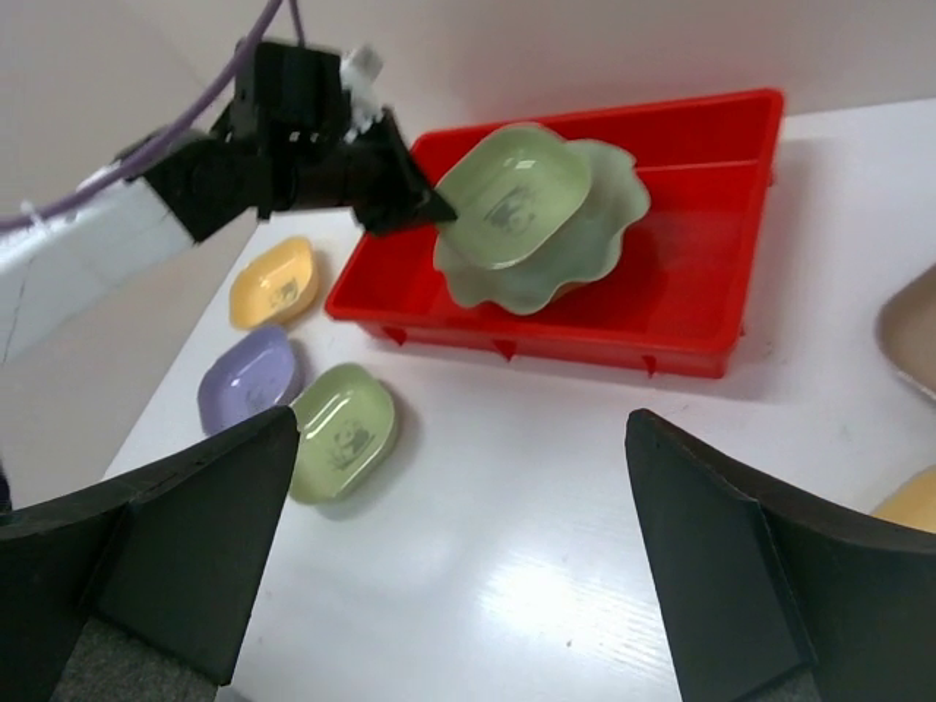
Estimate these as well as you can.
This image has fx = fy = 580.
The scalloped pale green dish near (582, 252), relative to the gripper: left side or right side? Answer: Right.
How far am I from the red plastic bin near (664, 315), measured at the fingertips? A rough figure will do. Don't use digits. Answer: Forty-three centimetres.
If the hand keeps moving straight where it points, how far until the fingertips are level with the scalloped pale green dish near (582, 252)? A rough figure will do. Don't use digits. Answer: Thirty-three centimetres.
